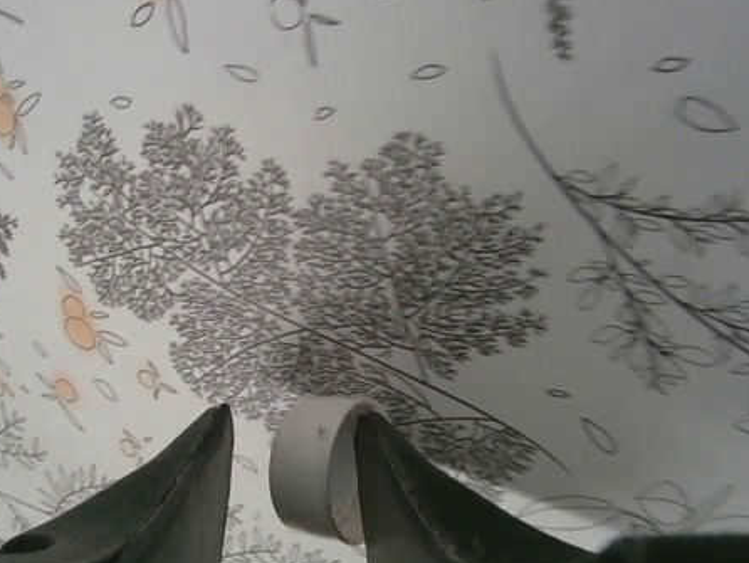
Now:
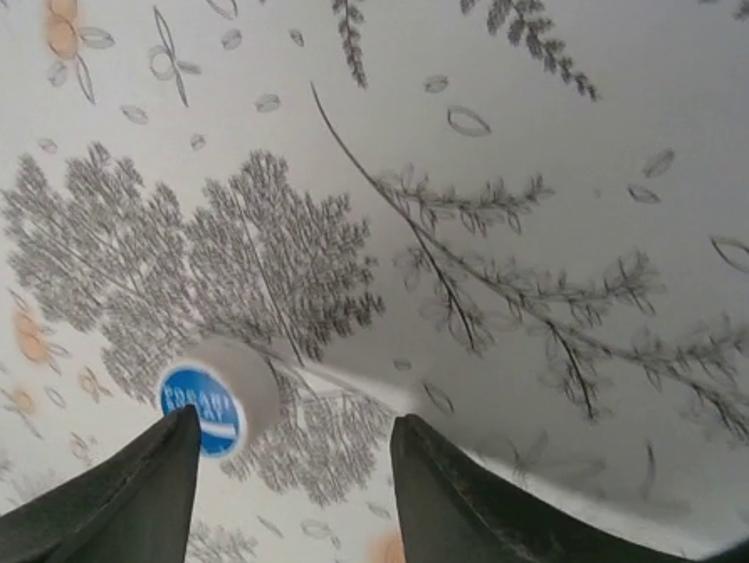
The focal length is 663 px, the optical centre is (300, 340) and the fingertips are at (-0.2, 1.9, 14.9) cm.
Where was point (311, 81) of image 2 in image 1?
[493, 48]
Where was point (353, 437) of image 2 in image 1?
[478, 465]
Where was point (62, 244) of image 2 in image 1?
[129, 219]
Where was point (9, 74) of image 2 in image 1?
[75, 9]
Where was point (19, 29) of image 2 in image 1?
out of view
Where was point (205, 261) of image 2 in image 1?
[315, 253]
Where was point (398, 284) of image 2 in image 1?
[570, 302]
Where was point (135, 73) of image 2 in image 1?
[248, 19]
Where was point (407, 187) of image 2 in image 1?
[604, 189]
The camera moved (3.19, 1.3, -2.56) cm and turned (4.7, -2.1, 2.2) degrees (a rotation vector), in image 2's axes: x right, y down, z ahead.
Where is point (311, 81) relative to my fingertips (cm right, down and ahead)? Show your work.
Same point in image 1: (493, 48)
Lens distortion: small
With the camera's turn undone = (493, 48) rotated by (-4.7, 2.1, -2.2) degrees = (503, 101)
Disparity in x = 503 - 311 = 192 px
Pixels from centre = 503 - 300 = 203 px
Depth = (focal length * move right - pixels from centre * move ahead) / disparity = (663 * 3.19 - 203 * (-2.56)) / 192 = (2114.97 - (-519.68)) / 192 = 2634.65 / 192 = 13.7 cm
Right of the camera = (x - centre x) * depth / focal length = (311 - 300) * 13.7 / 663 = 0.2 cm
Down from the camera = (y - centre y) * depth / focal length = (81 - 340) * 13.7 / 663 = -5.4 cm
Offset = (right, down, depth) - fingertips = (0.2, -5.4, 13.7) - (-0.2, 1.9, 14.9) = (0.4, -7.3, -1.2) cm
Between the fingers? no
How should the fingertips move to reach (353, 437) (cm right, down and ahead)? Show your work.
Same point in image 1: (478, 465)
Lens distortion: small
With the camera's turn undone = (478, 465) rotated by (-4.7, 2.1, -2.2) degrees = (514, 516)
Disparity in x = 514 - 353 = 161 px
Pixels from centre = 514 - 300 = 214 px
Depth = (focal length * move right - pixels from centre * move ahead) / disparity = (663 * 3.19 - 214 * (-2.56)) / 161 = (2114.97 - (-547.84)) / 161 = 2662.81 / 161 = 16.5 cm
Right of the camera = (x - centre x) * depth / focal length = (353 - 300) * 16.5 / 663 = 1.3 cm
Down from the camera = (y - centre y) * depth / focal length = (437 - 340) * 16.5 / 663 = 2.4 cm
Offset = (right, down, depth) - fingertips = (1.3, 2.4, 16.5) - (-0.2, 1.9, 14.9) = (1.5, 0.5, 1.6) cm
Between the fingers? maybe
